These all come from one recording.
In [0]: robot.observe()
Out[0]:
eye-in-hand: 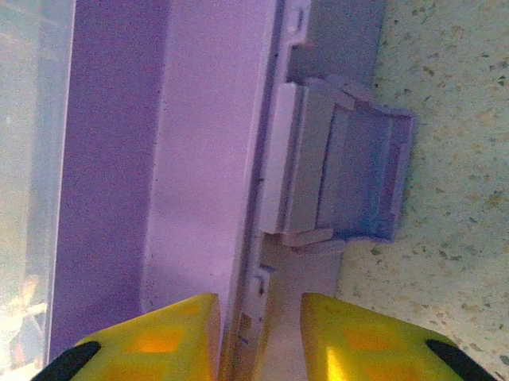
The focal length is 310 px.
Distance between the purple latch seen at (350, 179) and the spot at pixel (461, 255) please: 47 mm
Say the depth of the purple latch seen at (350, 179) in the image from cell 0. 105 mm
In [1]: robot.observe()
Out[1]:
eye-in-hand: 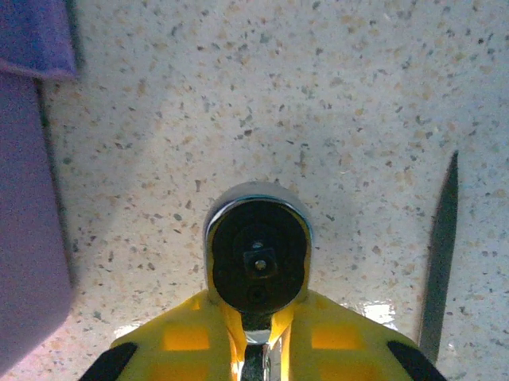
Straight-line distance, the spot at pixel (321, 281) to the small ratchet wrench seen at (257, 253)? 54 mm
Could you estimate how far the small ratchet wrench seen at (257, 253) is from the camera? 77 mm
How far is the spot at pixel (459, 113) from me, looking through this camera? 106 mm
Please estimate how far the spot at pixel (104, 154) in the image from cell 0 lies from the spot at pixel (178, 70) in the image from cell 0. 68 mm
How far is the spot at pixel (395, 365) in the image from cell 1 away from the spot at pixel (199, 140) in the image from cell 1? 93 mm
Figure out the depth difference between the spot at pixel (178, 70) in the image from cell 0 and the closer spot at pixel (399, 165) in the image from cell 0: 79 mm
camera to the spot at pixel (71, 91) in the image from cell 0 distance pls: 166 mm
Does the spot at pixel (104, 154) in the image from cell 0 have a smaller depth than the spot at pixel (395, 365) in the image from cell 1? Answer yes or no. No
